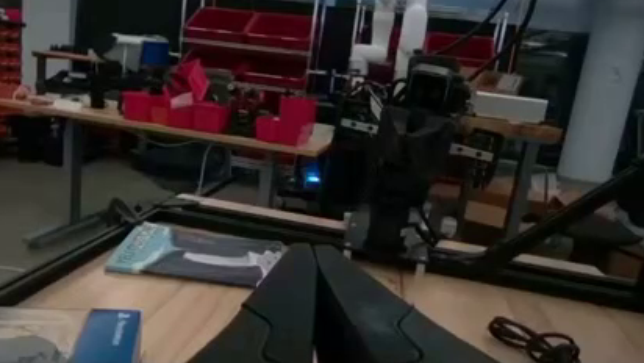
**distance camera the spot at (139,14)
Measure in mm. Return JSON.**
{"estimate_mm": 4231}

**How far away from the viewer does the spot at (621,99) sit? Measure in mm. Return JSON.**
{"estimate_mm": 4644}

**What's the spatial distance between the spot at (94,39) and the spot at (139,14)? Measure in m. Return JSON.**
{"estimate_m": 0.471}

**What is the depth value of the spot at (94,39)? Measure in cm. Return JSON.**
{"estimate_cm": 427.3}

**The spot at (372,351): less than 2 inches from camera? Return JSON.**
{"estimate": false}

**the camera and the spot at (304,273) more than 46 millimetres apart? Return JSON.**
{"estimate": true}

